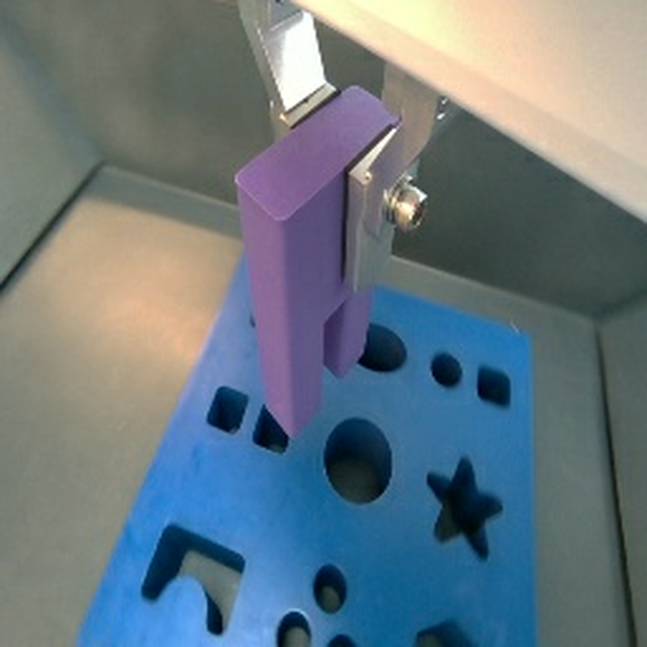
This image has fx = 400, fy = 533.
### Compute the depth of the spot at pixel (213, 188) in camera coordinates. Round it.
It's roughly 42 centimetres from the lens.

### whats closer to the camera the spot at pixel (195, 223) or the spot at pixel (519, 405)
The spot at pixel (519, 405) is closer to the camera.

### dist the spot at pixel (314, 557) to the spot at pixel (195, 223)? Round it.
29 centimetres or so.

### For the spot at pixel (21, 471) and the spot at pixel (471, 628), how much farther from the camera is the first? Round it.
Looks like 8 centimetres.

